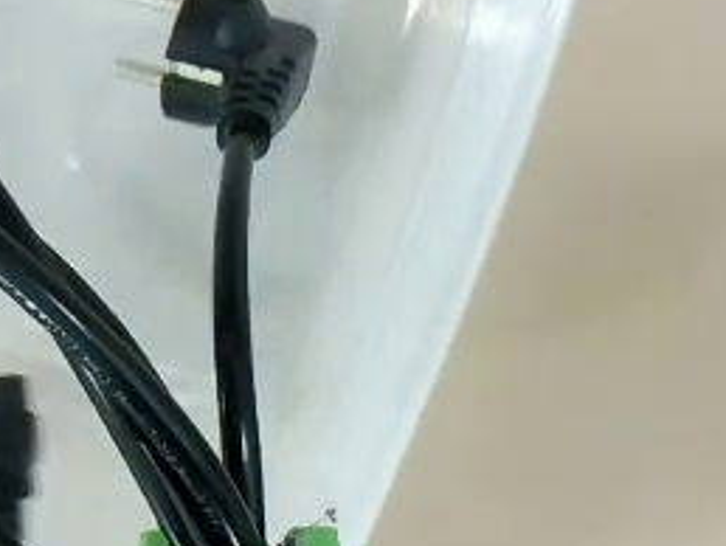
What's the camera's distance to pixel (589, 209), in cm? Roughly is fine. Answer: 29 cm
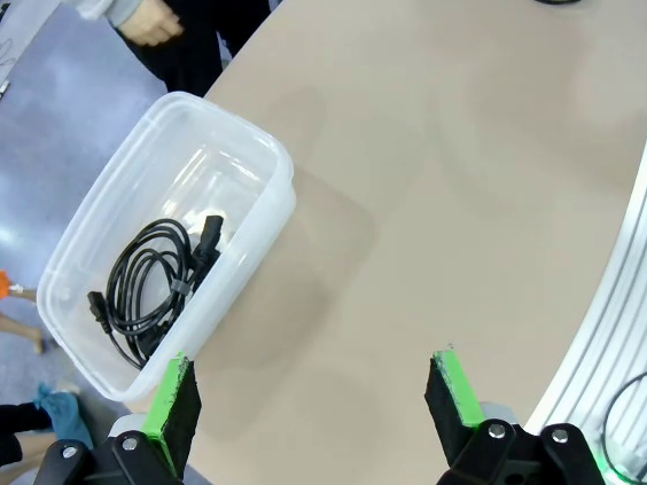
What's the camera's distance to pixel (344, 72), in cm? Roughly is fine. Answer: 55 cm
